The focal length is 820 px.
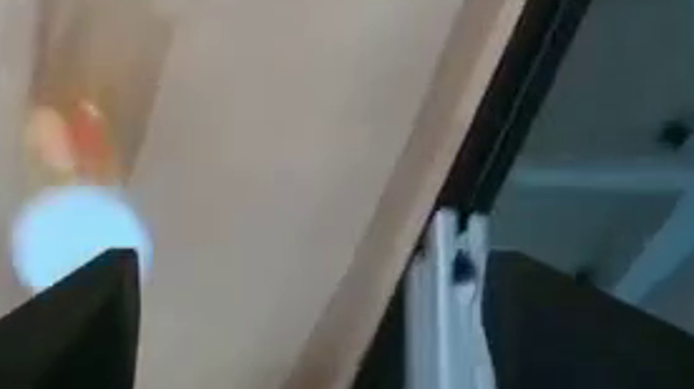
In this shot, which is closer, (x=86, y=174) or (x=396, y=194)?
(x=86, y=174)

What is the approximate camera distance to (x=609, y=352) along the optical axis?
0.081m

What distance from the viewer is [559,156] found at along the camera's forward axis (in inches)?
10.62

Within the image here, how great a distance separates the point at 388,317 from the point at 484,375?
3.7 centimetres

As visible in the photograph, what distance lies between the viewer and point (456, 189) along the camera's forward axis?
0.860ft

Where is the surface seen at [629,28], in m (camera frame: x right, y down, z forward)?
(0.084, -0.050, 0.255)

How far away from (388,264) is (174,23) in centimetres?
10.9

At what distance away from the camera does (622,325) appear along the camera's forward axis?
0.086 metres

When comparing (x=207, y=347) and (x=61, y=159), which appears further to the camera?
(x=207, y=347)

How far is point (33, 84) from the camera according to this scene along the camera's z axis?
0.197 meters

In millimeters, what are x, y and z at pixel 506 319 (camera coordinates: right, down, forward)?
(19, 15, 103)

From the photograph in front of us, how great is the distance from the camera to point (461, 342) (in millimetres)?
257

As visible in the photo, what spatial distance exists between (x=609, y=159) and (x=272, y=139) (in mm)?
117

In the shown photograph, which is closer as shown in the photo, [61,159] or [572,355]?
[572,355]

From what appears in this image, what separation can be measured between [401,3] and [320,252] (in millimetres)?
81

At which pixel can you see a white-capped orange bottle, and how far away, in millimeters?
[79,227], 156 millimeters

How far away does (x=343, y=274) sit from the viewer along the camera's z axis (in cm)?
26.5

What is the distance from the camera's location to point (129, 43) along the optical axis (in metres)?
0.201
